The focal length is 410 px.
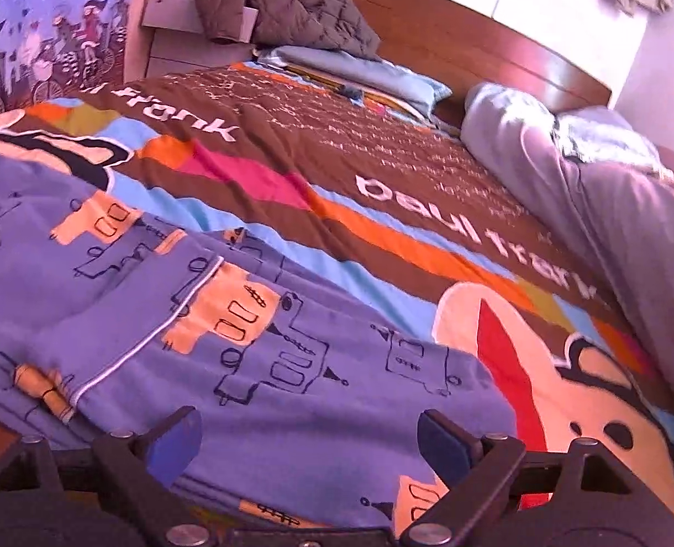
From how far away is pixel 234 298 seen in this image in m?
0.23

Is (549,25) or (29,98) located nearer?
(29,98)

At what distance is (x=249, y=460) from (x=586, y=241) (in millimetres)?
673

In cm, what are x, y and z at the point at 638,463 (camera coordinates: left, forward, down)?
(-26.7, 25.8, 15.4)

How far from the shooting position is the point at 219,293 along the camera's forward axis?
22.3cm

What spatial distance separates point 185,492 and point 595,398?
1.139 ft

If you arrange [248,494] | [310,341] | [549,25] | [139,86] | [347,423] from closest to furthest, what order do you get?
[248,494] → [347,423] → [310,341] → [139,86] → [549,25]

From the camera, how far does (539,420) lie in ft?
0.86

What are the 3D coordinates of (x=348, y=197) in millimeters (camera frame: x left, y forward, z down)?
(-14, 475, -89)

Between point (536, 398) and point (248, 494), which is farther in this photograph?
point (536, 398)

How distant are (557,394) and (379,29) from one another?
68.21 inches

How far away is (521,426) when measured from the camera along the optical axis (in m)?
0.25

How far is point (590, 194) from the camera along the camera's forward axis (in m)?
0.63

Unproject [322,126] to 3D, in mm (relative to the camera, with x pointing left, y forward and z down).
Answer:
(24, 754, -282)

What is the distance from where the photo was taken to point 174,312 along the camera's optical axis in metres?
0.20

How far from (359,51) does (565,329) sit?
139.9 centimetres

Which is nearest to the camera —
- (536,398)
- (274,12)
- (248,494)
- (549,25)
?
(248,494)

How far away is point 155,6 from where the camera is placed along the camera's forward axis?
1.16m

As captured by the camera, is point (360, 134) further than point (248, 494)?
Yes

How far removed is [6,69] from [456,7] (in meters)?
1.71

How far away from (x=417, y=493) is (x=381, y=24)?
1.85 metres

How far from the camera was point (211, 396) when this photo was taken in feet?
0.56

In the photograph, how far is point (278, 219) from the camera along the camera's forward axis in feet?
1.19
